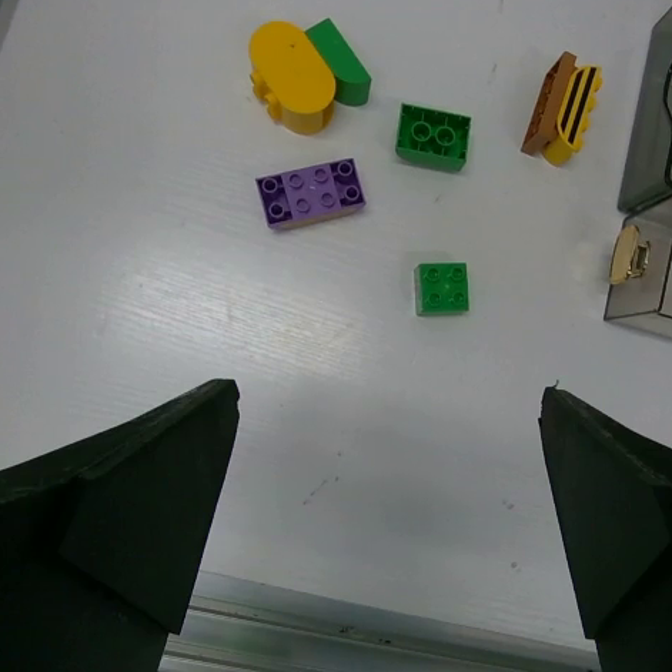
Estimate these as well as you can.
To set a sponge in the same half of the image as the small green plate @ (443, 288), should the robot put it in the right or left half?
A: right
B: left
A
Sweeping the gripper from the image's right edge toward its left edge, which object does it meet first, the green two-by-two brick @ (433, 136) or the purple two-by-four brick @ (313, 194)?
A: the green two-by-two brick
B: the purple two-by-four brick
A
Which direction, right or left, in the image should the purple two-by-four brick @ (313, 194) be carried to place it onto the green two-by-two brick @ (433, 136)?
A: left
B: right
B
